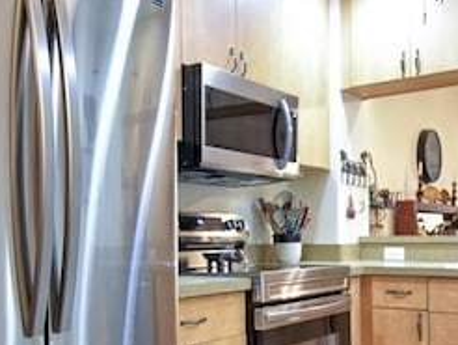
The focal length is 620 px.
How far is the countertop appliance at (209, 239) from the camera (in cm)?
272.7
